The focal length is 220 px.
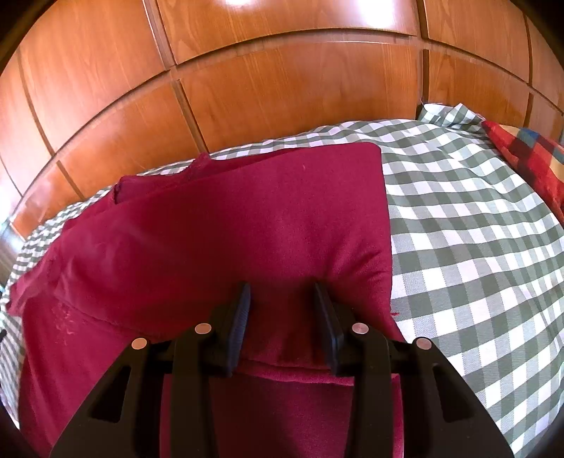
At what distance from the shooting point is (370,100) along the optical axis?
28.2cm

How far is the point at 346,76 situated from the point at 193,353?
1.202ft

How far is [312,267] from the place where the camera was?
0.392ft

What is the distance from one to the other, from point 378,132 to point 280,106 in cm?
15.8

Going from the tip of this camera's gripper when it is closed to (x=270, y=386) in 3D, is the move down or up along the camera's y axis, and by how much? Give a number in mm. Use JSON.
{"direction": "down", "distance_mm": 34}

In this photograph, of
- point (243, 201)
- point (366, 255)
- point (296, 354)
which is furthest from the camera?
point (243, 201)

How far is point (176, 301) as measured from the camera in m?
0.12

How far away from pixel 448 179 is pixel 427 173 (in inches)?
0.92

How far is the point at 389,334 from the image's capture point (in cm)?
9.1

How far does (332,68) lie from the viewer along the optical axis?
0.809 ft

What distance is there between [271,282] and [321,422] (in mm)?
80

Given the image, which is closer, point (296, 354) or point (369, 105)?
point (296, 354)

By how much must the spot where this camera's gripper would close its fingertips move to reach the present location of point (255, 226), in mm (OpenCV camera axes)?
(-19, -44, 3)

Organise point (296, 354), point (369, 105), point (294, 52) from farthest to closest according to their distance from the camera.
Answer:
point (369, 105) > point (294, 52) > point (296, 354)

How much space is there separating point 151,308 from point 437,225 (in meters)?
0.21

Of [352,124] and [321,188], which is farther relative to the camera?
[352,124]

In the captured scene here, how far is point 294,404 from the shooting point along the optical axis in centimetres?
8.3

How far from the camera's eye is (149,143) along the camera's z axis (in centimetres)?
32.5

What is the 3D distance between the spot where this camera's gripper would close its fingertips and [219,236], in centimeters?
5.7

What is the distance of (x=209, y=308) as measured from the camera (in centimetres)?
11.1

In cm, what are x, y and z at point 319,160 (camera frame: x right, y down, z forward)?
(2.5, -5.8, 15.0)

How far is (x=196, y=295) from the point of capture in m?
0.12

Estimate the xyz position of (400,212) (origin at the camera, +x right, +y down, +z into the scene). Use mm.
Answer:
(90, -21, 153)

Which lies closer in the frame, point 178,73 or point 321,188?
point 321,188

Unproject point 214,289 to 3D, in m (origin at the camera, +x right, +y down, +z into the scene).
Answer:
(-0.039, 0.028, 0.118)

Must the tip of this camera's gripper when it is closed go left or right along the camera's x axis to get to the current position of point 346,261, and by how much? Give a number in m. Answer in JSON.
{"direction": "right", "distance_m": 0.033}

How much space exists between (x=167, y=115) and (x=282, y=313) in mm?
366
